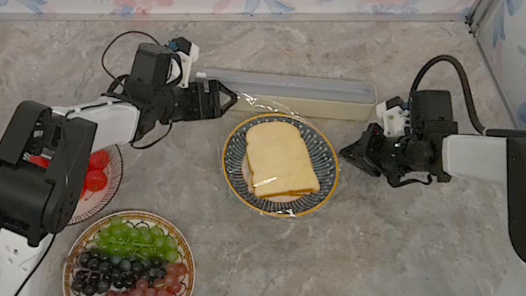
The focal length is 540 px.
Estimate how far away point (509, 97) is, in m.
1.16
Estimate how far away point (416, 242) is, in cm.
90.7
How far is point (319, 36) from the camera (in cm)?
121.1
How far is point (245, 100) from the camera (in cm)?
103.0
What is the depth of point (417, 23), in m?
1.24
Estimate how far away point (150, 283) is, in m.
0.83
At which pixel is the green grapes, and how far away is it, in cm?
(118, 235), 87.4 cm
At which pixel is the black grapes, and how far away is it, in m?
(95, 271), 0.833 m
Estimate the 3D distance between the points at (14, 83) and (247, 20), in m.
0.53
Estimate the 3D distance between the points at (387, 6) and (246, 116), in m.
0.48
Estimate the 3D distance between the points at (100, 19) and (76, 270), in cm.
59.2
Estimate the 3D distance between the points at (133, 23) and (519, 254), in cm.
87.3
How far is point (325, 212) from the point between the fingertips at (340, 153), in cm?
12.4
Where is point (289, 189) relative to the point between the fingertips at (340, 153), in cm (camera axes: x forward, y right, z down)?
-8.5, -11.1, 5.0
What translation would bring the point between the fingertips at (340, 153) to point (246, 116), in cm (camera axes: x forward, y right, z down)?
2.2, -17.4, -6.7
